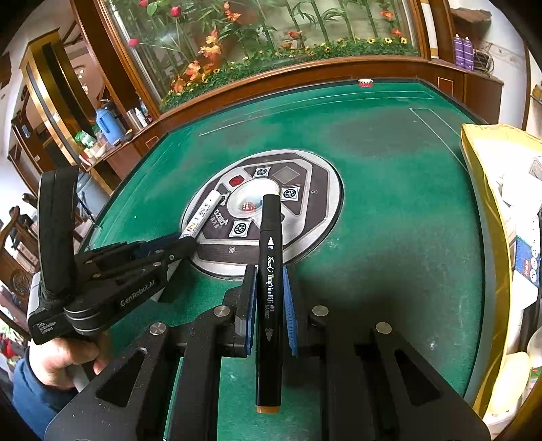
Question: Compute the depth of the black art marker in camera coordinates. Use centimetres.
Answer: 9.8

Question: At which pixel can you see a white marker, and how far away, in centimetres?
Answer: (202, 214), 22.8 centimeters

